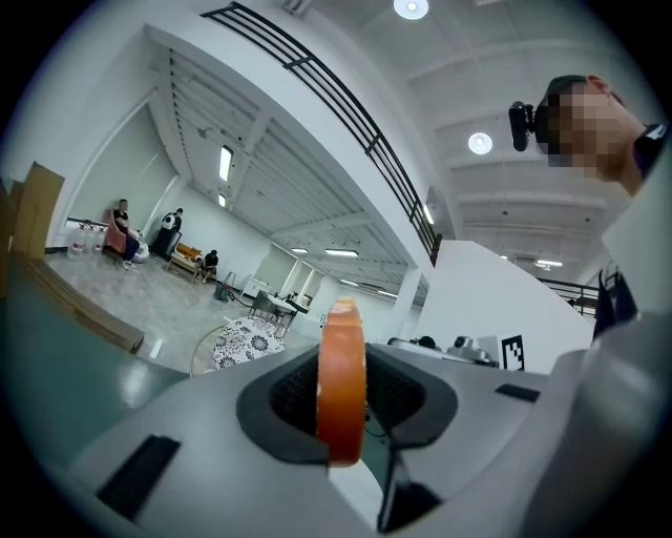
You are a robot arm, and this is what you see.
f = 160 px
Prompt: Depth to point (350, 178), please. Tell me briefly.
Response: Close to 1.63 meters.

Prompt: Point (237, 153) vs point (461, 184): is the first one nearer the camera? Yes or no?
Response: Yes

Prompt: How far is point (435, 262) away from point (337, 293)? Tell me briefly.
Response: roughly 3.49 meters

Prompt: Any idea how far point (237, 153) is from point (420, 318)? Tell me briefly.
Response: About 4.91 meters.

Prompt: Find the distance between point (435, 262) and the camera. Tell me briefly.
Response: Roughly 3.64 meters.

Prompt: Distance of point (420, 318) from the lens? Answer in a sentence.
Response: It's 3.27 meters away.

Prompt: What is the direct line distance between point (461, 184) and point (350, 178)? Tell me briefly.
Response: Approximately 4.58 meters.

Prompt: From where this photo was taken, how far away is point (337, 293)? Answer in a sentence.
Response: Point (337, 293) sits about 5.85 meters away.

